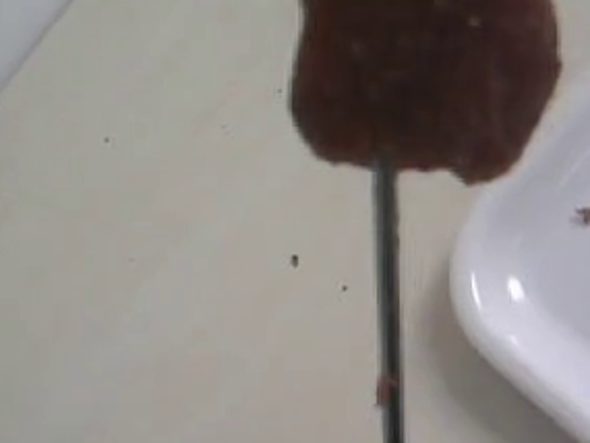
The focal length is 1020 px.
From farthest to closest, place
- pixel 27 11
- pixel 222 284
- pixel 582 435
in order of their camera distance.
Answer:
1. pixel 27 11
2. pixel 222 284
3. pixel 582 435

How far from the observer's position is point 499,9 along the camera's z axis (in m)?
0.097

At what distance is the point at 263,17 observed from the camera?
0.339 meters

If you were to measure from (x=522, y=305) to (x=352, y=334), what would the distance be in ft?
0.160

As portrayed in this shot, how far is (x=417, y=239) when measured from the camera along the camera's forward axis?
27.6cm

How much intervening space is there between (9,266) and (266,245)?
101 mm

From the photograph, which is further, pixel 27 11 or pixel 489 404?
pixel 27 11

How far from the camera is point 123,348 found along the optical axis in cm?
31.3

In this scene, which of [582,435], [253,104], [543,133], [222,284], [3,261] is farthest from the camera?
[3,261]

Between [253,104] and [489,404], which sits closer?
[489,404]

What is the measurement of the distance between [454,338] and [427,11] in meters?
0.172

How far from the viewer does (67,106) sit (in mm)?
370

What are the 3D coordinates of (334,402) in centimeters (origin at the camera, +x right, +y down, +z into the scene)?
(1.0, 4.8, 26.9)

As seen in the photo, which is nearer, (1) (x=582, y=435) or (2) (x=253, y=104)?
(1) (x=582, y=435)

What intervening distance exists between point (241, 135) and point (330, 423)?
101mm

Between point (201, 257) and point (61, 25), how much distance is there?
12.7cm

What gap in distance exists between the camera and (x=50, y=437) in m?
0.313

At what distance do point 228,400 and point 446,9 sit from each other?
0.205 meters

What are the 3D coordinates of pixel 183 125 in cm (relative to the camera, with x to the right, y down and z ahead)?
(-3.6, -3.1, 33.8)

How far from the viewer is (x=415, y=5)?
0.317 feet

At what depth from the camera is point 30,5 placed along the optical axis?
0.379 m

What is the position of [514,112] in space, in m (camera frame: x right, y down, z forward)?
(0.022, -0.011, 0.101)

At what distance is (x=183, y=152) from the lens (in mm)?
333
